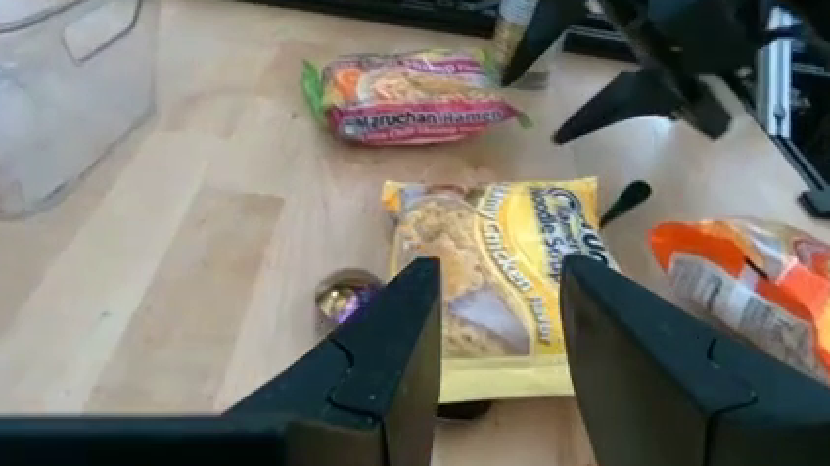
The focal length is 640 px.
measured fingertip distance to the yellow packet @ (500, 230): 19.1 centimetres.
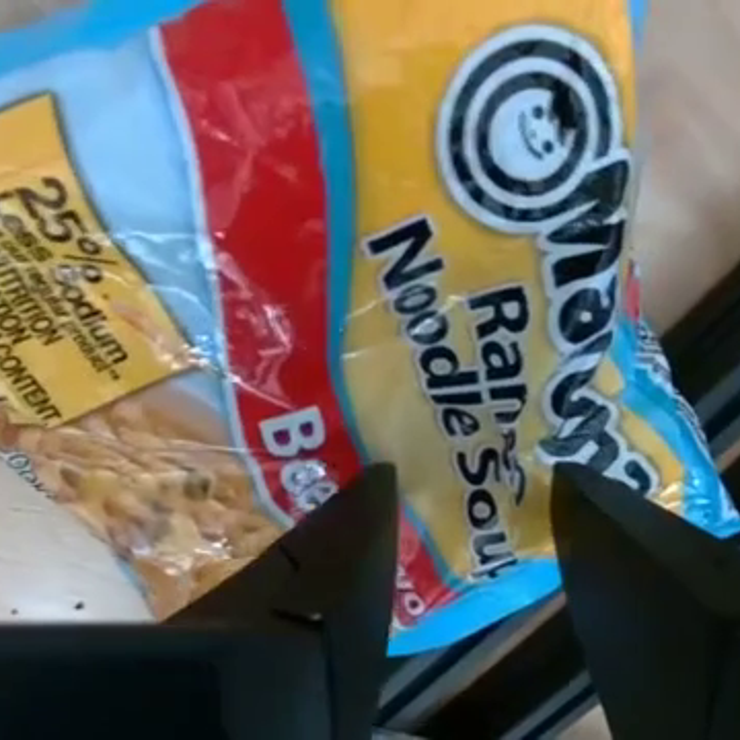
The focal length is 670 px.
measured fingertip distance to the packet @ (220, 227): 5.6 centimetres.
